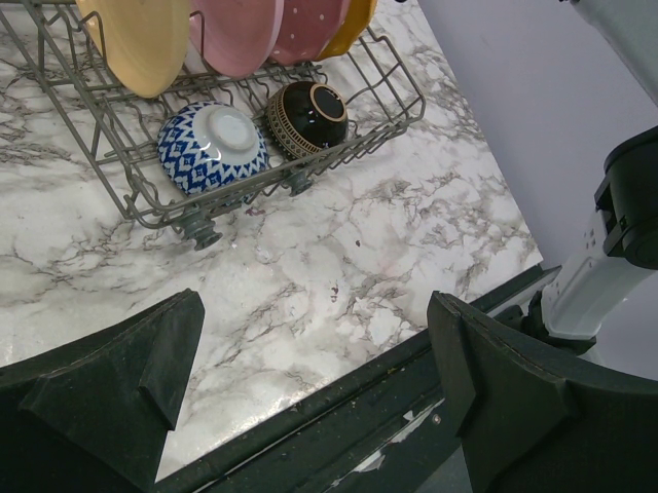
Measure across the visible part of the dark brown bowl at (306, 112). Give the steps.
Physical size ≈ 9.6 cm
Edge pixels: (272, 130), (344, 102)
Size in the image = √((344 - 272)² + (130 - 102)²) = 77 px
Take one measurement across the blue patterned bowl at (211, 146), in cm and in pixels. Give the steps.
Physical size ≈ 10.0 cm
Edge pixels: (160, 160), (256, 128)
Size in the image = √((256 - 160)² + (160 - 128)²) = 101 px
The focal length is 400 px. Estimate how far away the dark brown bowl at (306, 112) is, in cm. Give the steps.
Distance from the camera = focal length × physical size / size in the image = 400 × 9.6 / 77 = 49.9 cm
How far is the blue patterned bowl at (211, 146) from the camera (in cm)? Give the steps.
Distance from the camera = focal length × physical size / size in the image = 400 × 10.0 / 101 = 39.6 cm
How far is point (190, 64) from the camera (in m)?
0.477
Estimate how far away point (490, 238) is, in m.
0.720
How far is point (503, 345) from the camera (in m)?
0.092
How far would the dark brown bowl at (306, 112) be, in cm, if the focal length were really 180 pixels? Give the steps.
Distance from the camera = focal length × physical size / size in the image = 180 × 9.6 / 77 = 22.4 cm
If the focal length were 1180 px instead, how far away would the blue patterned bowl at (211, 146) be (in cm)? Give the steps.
Distance from the camera = focal length × physical size / size in the image = 1180 × 10.0 / 101 = 116.8 cm
